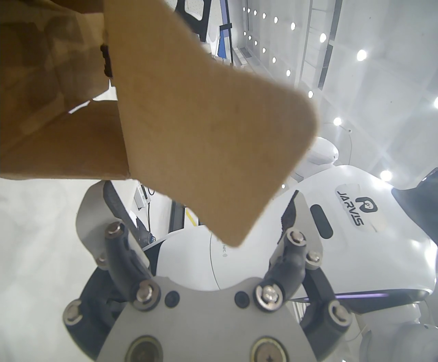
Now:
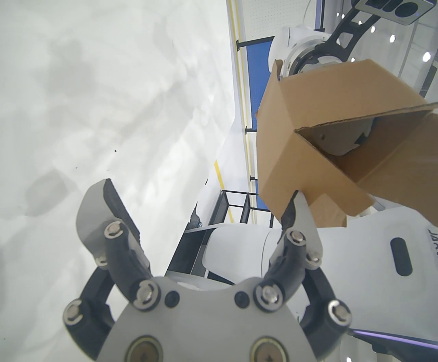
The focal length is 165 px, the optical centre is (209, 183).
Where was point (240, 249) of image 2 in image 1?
[189, 255]
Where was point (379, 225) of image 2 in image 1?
hidden
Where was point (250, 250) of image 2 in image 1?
[199, 253]
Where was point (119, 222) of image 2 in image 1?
on the gripper
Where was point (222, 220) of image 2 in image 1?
[182, 224]
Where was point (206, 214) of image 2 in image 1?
[163, 223]
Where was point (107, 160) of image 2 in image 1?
out of view
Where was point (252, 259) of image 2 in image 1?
[202, 261]
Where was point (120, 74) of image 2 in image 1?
out of view
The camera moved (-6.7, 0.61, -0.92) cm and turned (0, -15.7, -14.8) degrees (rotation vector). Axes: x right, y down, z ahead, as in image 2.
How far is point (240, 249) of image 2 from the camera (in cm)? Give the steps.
Same point in image 1: (189, 255)
Lens distortion: small
Corrected for the turn = (189, 255) rotated by (0, 15.7, 14.8) degrees = (216, 253)
Parallax in x = 216 - 240 = -24 px
Pixels from centre = 216 - 209 = 7 px
Depth = (focal length * move right - pixels from centre * move ahead) / parallax = (165 * (-6.7) - 7 * (-0.92)) / (-24) = (-1105.5 - (-6.44)) / (-24) = -1099.06 / (-24) = 45.8 cm
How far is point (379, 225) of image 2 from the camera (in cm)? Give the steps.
Same point in image 1: hidden, so can't triangulate
Depth by eye ≈ 30.9 cm
